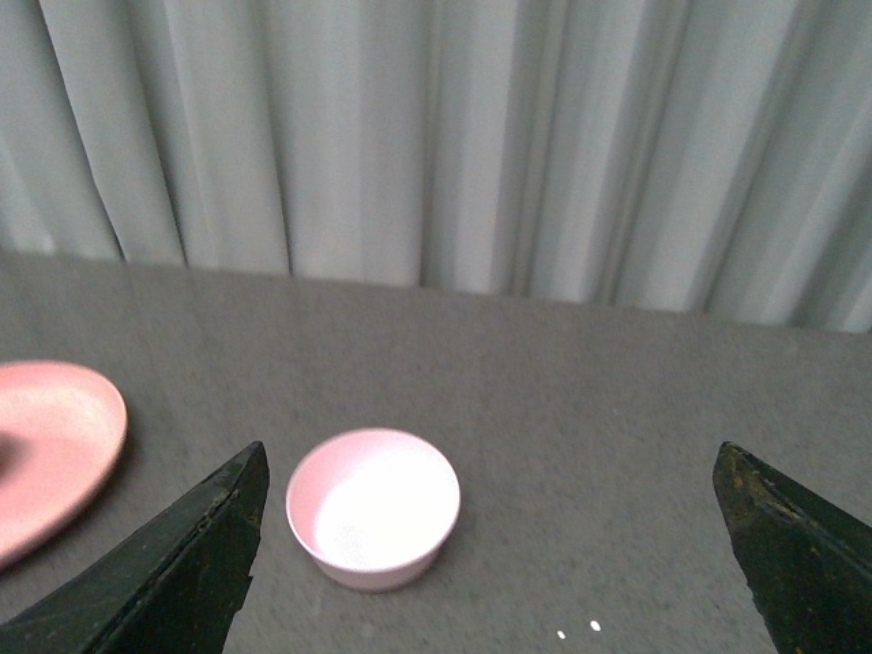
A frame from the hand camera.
### Self-check: in my camera frame, up or down to aim at the bowl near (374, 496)?
down

### The bowl: left or right of the hand?
left

### Looking at this photo, what's the depth of the bowl? Roughly is fine.
approx. 43 centimeters

